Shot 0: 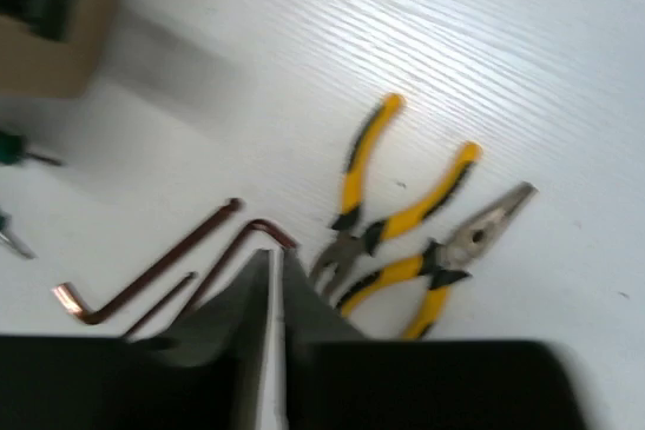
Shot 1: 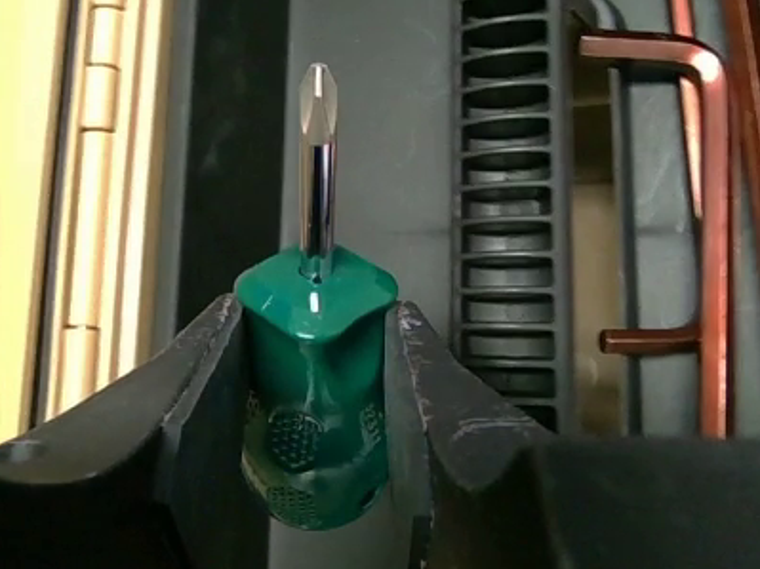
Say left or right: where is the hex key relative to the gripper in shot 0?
left
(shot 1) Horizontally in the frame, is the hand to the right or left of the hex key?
left
